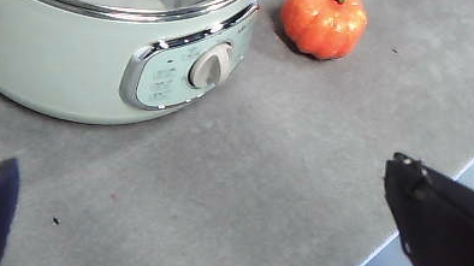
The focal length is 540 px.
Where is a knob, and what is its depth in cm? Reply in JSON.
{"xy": [211, 69], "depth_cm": 38.6}
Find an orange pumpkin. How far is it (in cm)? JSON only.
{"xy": [323, 15], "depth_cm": 51.5}
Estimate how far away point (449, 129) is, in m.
0.530
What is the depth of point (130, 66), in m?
0.358
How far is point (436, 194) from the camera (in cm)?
11.0
